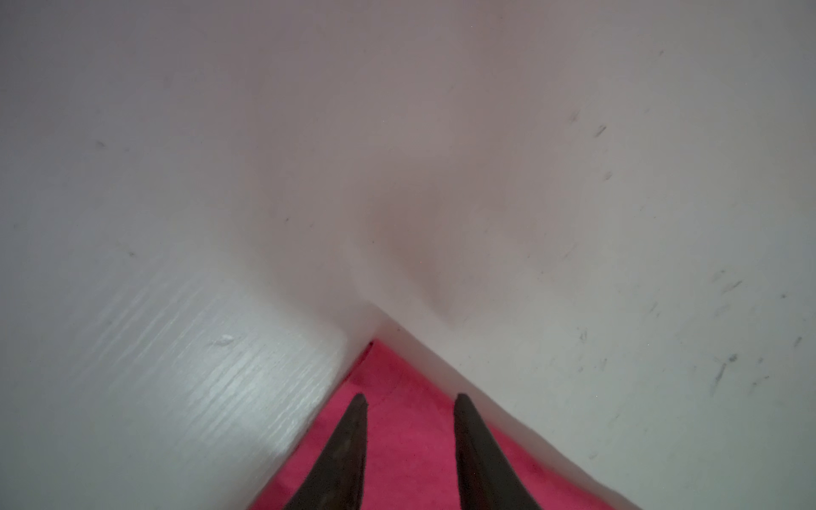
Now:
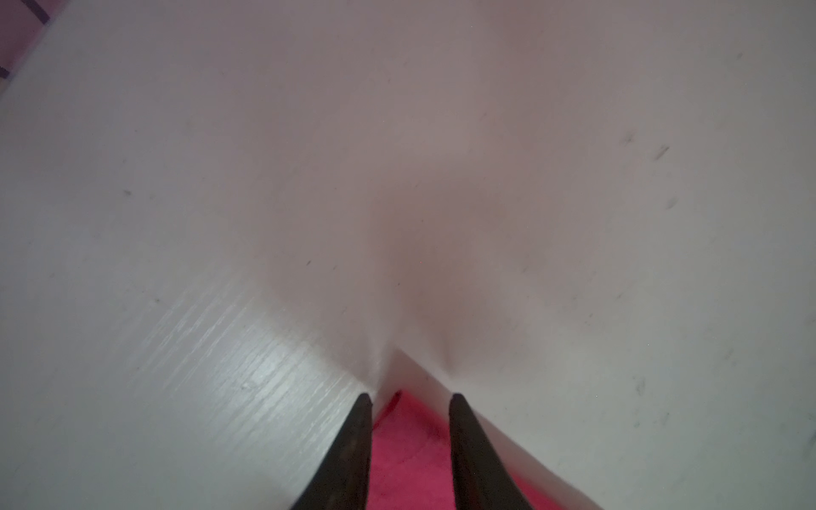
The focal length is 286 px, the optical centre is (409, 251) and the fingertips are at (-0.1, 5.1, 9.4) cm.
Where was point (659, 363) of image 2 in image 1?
[598, 315]
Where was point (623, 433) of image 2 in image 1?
[569, 377]
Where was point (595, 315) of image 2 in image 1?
[545, 273]
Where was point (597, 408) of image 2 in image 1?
[547, 355]
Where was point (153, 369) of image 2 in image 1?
[126, 323]
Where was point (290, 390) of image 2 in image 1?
[267, 343]
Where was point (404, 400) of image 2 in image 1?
[376, 348]
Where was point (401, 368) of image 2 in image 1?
[374, 321]
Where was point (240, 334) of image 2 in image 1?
[218, 288]
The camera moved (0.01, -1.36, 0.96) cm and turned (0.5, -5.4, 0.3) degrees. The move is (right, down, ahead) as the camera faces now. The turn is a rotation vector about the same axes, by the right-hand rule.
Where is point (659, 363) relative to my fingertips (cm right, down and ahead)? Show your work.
Match in image 1: (598, 315)
Lens distortion: small
Corrected for the turn = (598, 315) rotated by (-0.5, 5.4, -0.3) degrees = (640, 321)
Parallax in y = 321 - 363 = -42 px
Pixels from centre = 321 - 251 = 70 px
Depth = (focal length * move down - pixels from centre * move ahead) / parallax = (286 * (-1.36) - 70 * 0.96) / (-42) = (-388.96 - 67.2) / (-42) = -456.16 / (-42) = 10.9 cm
Right of the camera: about 9.5 cm
Down from the camera: about 4.0 cm
From the fingertips = (right, down, depth) - fingertips = (9.5, 4.0, 10.9) - (-0.1, 5.1, 9.4) = (9.6, -1.1, 1.5) cm
Between the fingers? no
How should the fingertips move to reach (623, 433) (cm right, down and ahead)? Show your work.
Match in image 1: (569, 377)
Lens distortion: small
Corrected for the turn = (569, 377) rotated by (-0.5, 5.4, -0.3) degrees = (608, 387)
Parallax in y = 387 - 433 = -46 px
Pixels from centre = 387 - 251 = 136 px
Depth = (focal length * move down - pixels from centre * move ahead) / parallax = (286 * (-1.36) - 136 * 0.96) / (-46) = (-388.96 - 130.56) / (-46) = -519.52 / (-46) = 11.3 cm
Right of the camera: about 8.5 cm
Down from the camera: about 6.8 cm
From the fingertips = (right, down, depth) - fingertips = (8.5, 6.8, 11.3) - (-0.1, 5.1, 9.4) = (8.6, 1.7, 1.9) cm
Between the fingers? no
